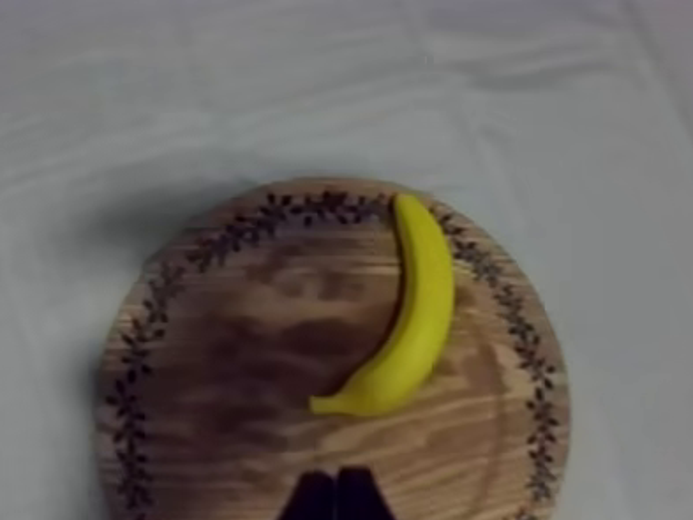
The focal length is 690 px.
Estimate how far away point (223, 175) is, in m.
0.43
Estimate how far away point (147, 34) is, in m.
0.43
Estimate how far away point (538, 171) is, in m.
0.48
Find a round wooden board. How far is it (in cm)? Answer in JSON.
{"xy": [228, 408], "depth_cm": 41.5}
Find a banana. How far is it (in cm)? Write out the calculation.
Position in the image: (411, 316)
Edges: (359, 417), (438, 225)
Size in pixels = √((438 - 359)² + (417 - 225)²) = 208 px
True size ≈ 12.9 cm
Distance from the camera = focal length × true size / size in pixels = 690 × 12.9 / 208 = 42.8 cm
